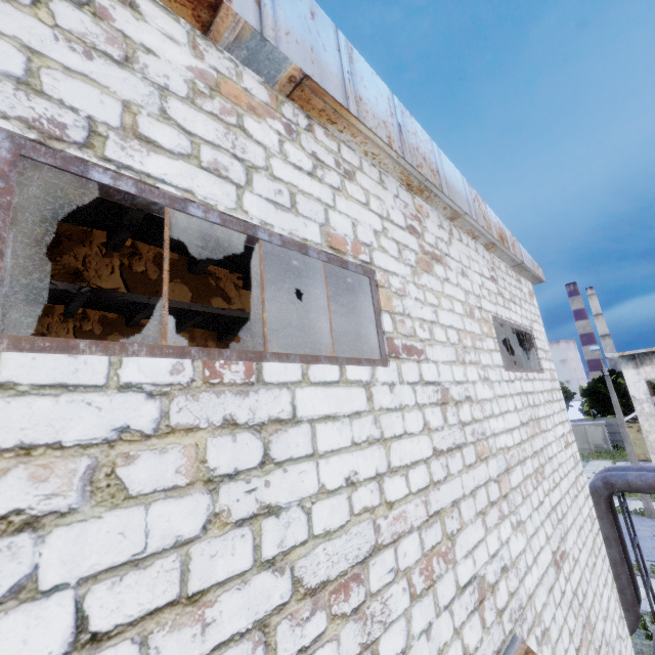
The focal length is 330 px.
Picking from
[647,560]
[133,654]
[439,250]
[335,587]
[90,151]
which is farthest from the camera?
[647,560]

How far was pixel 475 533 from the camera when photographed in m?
3.64

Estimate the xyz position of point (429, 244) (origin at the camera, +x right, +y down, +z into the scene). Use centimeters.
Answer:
(148, -122, 477)

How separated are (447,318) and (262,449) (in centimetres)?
339

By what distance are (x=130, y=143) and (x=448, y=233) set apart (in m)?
4.80

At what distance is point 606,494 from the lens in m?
9.96

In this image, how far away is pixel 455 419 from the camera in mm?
3992

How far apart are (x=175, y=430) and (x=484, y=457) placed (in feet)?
13.2

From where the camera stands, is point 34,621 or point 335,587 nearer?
point 34,621

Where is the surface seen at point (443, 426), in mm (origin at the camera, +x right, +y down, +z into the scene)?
(1325, 1126, 3734)

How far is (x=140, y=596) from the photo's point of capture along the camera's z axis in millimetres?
1447

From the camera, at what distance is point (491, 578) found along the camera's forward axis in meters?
3.64

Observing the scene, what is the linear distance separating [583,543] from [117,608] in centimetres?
853

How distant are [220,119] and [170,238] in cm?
453

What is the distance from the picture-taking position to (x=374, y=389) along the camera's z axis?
9.83 ft

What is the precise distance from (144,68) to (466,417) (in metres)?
4.60

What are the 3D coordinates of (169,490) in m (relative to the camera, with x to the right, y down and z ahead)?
(-0.79, 0.81, 1.63)

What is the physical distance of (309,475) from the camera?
7.38ft

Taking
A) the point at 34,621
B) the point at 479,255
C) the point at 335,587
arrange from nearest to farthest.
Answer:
the point at 34,621 → the point at 335,587 → the point at 479,255

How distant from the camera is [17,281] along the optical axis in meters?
5.20

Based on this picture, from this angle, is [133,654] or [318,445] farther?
[318,445]

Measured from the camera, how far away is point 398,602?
8.35ft
